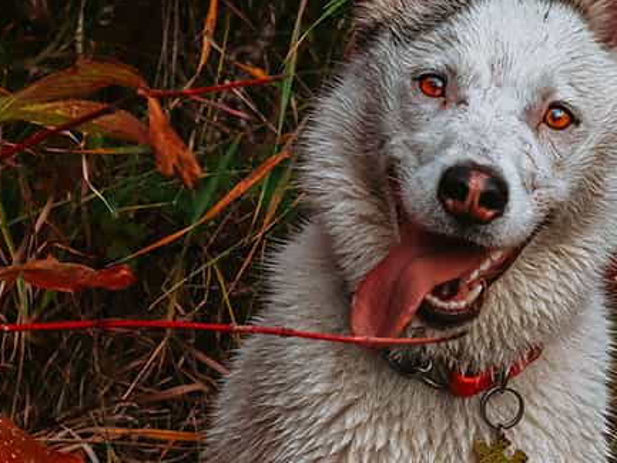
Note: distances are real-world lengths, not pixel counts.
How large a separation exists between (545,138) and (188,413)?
4.44 ft

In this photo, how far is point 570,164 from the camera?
2539mm

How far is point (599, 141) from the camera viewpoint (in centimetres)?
262

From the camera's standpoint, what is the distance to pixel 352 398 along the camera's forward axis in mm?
2503

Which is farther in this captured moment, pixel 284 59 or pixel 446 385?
pixel 284 59

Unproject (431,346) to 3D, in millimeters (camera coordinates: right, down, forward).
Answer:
(187, 177, 2508)

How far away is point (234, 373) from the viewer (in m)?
2.87

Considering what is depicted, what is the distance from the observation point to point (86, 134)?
2873 millimetres

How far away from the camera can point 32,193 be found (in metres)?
3.75

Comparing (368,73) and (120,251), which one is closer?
(368,73)

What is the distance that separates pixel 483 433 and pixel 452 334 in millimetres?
165

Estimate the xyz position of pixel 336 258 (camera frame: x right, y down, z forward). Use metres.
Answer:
(0.05, 0.04, 2.64)

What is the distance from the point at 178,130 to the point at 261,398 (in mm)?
1359

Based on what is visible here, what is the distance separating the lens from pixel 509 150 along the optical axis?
2.41 metres

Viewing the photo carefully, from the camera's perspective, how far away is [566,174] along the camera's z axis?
252 centimetres

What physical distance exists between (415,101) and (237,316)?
124cm

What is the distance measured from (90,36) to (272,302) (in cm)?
152

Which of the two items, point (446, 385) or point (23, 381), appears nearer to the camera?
point (446, 385)

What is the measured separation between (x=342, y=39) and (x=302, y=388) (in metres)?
1.39

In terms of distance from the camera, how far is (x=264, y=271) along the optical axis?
3.53 m

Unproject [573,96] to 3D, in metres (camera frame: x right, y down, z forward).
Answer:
(0.42, -0.22, 2.58)
